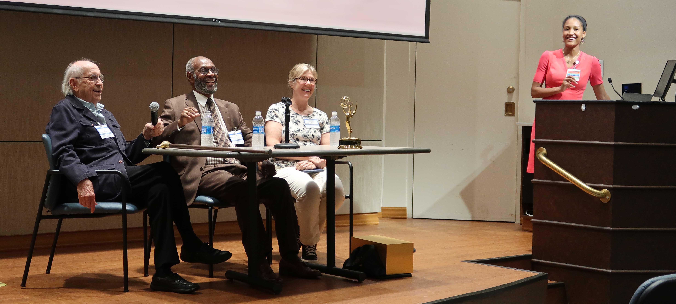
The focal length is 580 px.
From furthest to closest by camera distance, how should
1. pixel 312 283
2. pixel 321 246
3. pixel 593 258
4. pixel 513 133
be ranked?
pixel 513 133, pixel 321 246, pixel 593 258, pixel 312 283

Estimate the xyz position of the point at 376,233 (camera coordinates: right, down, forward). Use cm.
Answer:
(31, 64, 457)

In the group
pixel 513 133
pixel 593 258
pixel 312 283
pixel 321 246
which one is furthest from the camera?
pixel 513 133

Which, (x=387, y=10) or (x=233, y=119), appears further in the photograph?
(x=387, y=10)

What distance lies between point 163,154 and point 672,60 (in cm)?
373

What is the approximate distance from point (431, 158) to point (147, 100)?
2682 millimetres

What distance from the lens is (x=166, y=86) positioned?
4.05m

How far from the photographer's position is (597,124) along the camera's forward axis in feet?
11.0

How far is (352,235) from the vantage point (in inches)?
138

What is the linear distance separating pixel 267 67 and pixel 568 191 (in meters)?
2.34

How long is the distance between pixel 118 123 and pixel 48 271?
981 mm

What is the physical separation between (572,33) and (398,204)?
87.6 inches

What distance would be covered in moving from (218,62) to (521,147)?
9.07ft

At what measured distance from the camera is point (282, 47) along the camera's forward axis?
179 inches

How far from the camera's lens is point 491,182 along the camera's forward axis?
5.36 m

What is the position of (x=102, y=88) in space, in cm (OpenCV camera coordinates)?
(-121, -32, 296)

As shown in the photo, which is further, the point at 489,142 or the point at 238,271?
the point at 489,142

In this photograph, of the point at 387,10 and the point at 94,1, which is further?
the point at 387,10

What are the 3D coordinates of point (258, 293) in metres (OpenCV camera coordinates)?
(-0.36, 0.65, 2.64)

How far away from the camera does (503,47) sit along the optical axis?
529cm

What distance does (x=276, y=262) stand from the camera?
3467 mm

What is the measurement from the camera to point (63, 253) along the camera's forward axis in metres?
3.58

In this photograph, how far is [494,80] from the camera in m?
5.31
